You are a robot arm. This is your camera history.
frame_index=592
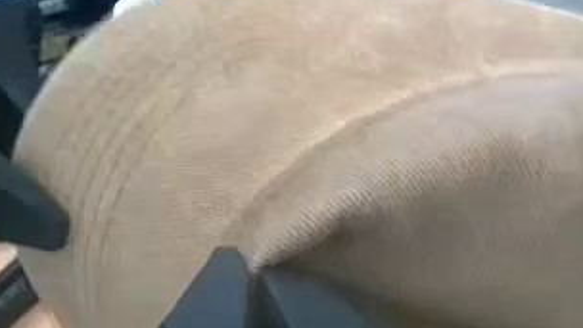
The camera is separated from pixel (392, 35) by one hundred thirty-three millimetres.
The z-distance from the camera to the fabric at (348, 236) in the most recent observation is one hundred one millimetres.
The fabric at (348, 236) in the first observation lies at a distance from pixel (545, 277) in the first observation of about thirty-three millimetres.
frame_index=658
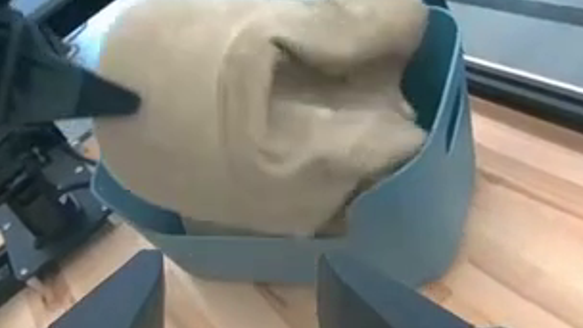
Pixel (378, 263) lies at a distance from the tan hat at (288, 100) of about one hundred twenty-six millimetres.
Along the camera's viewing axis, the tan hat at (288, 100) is three hundred seventy-eight millimetres out.
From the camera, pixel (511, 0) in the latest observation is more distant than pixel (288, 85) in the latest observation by one thousand eight hundred sixty-two millimetres.
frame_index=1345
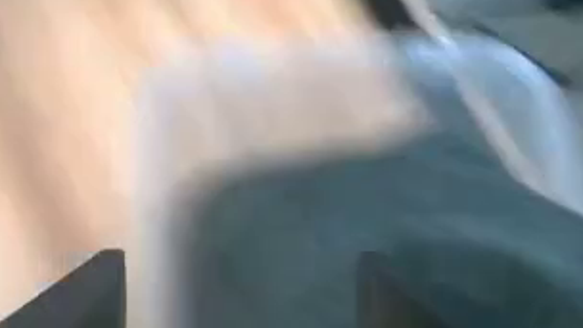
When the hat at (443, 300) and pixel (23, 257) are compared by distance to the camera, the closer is the hat at (443, 300).
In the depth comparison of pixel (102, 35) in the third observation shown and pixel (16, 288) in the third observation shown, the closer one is pixel (16, 288) in the third observation shown.
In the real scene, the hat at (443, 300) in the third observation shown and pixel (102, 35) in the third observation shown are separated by three hundred sixty-five millimetres, point to point.
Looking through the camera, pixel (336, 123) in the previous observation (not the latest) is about three hundred eighty-eight millimetres away.
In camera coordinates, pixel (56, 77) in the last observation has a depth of three hundred eighty-nine millimetres.
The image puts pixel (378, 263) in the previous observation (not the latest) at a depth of four hundred twenty-two millimetres.
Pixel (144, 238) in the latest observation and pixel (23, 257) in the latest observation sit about seventy-three millimetres from each other.
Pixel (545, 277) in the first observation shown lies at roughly one hundred eight millimetres from the camera.
